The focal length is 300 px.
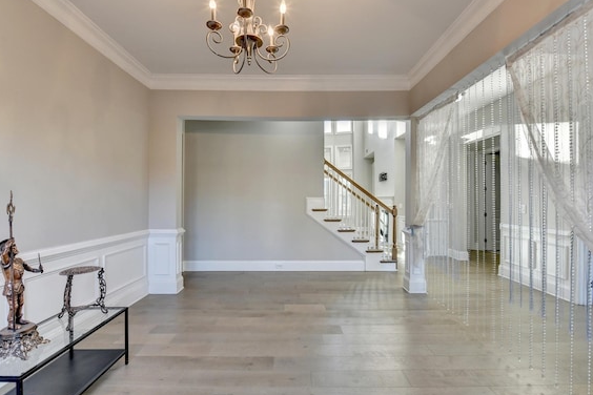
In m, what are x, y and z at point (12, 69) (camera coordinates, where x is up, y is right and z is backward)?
(0.94, -2.08, -2.30)

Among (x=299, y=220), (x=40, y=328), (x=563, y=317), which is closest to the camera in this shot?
(x=40, y=328)

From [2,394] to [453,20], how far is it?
467cm

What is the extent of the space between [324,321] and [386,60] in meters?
3.17

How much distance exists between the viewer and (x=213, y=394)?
212 centimetres

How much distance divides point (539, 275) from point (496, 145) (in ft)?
10.5

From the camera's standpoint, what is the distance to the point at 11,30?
7.50ft

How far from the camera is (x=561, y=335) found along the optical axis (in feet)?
9.33

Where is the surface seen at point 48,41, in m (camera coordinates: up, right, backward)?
(1.33, -2.10, -2.65)

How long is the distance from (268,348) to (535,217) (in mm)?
4419

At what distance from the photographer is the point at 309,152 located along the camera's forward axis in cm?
565

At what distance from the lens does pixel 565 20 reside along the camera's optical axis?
6.04 feet

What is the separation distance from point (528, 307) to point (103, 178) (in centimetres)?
525

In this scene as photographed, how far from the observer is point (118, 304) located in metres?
3.66

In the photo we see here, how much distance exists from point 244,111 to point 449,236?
10.4 ft

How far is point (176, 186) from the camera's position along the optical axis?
4.34 metres

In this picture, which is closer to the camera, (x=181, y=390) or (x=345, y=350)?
(x=181, y=390)

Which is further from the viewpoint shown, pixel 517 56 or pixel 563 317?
pixel 563 317

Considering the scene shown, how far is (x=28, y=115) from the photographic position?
2.45 meters

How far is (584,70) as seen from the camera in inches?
67.1

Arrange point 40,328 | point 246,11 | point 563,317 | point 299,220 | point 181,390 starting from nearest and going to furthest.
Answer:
1. point 246,11
2. point 181,390
3. point 40,328
4. point 563,317
5. point 299,220

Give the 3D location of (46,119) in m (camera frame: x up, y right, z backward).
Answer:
(0.66, -2.09, -2.63)

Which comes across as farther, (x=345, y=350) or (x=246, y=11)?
(x=345, y=350)
